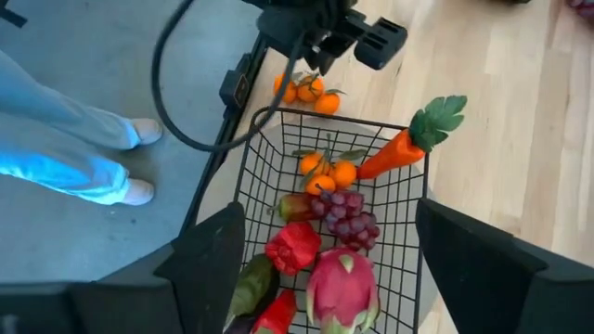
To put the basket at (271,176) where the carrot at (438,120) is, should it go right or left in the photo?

right

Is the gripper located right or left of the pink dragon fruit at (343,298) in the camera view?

left

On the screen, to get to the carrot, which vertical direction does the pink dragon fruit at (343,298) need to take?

up

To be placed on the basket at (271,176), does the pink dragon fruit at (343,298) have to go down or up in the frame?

up

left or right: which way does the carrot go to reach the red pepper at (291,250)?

left

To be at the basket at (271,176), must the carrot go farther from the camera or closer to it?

farther

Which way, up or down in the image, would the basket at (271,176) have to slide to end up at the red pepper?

down

